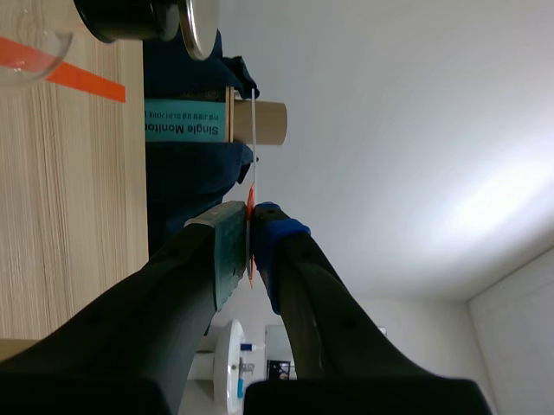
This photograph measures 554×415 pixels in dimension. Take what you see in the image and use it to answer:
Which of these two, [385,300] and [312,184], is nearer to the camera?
[312,184]

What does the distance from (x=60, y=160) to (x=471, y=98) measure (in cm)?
116.7

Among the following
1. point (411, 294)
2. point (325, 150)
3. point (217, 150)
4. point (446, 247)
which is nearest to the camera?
point (217, 150)

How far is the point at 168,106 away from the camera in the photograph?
0.540 m

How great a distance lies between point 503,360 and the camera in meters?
2.179

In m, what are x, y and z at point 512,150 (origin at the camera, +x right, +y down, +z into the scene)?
(0.859, -0.209, 1.250)

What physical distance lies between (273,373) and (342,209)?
1.471 metres

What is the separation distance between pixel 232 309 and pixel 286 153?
165.6cm

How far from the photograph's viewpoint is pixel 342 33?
922 millimetres

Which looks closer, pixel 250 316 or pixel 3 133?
pixel 3 133

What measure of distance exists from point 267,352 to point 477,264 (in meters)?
1.548

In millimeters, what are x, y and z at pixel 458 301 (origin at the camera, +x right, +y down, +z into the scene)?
(1349, 734, 2571)

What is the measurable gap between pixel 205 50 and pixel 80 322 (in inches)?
4.00

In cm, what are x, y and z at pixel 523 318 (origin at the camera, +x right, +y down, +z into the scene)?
(145.7, 68.4, 201.8)

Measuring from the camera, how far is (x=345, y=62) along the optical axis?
3.263 ft

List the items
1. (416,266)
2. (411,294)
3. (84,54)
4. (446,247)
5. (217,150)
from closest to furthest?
(84,54) → (217,150) → (446,247) → (416,266) → (411,294)

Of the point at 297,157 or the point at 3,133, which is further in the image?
the point at 297,157

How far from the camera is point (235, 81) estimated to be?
0.555 m

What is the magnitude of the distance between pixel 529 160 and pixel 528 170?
7.0 centimetres

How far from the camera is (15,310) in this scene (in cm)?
24.0

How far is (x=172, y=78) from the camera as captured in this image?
513 mm

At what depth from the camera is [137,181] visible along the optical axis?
1.495ft

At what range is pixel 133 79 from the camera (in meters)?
0.431
